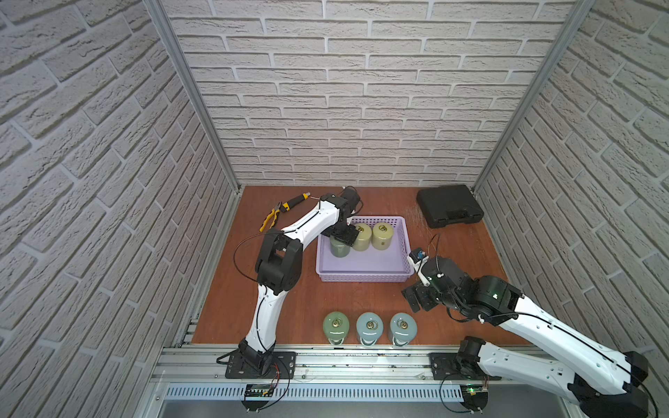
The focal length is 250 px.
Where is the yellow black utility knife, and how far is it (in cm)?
(286, 206), 112.9 cm
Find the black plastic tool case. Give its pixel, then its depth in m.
(451, 204), 1.088 m
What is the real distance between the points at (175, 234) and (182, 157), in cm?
25.8
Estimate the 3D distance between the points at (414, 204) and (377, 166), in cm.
24.7
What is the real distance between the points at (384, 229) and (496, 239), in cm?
54.2
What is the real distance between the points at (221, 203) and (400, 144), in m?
0.839
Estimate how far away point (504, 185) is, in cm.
106.0
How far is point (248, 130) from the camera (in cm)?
103.5
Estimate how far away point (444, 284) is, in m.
0.531
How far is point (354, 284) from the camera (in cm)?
92.1
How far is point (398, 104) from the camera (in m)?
0.947
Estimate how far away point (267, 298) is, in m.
0.592
